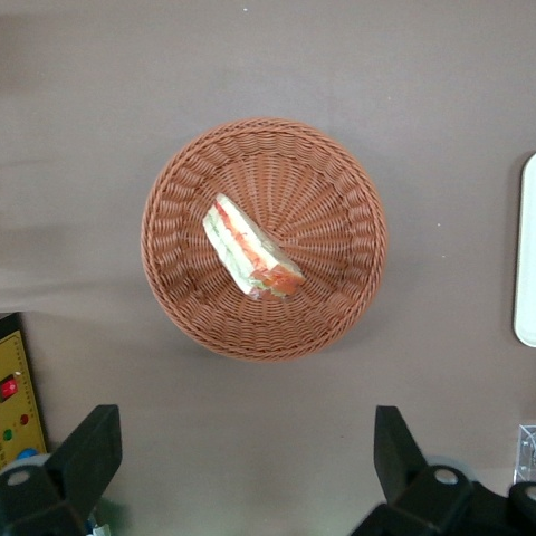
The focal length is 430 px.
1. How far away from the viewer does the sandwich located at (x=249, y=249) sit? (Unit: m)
0.464 metres
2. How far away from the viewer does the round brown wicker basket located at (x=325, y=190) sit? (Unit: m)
0.544 metres
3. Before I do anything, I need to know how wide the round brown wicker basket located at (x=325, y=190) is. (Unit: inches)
11.4 inches
